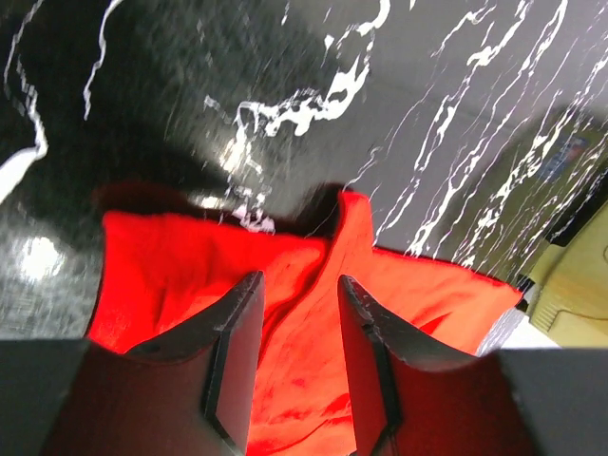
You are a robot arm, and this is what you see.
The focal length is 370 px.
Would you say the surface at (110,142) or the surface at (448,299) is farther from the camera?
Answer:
surface at (448,299)
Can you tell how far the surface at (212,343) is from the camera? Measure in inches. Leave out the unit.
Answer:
2.9
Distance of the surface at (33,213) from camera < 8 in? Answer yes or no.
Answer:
Yes.
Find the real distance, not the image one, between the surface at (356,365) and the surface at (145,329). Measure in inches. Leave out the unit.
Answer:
3.6
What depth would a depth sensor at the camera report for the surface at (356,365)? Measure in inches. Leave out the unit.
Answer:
4.0
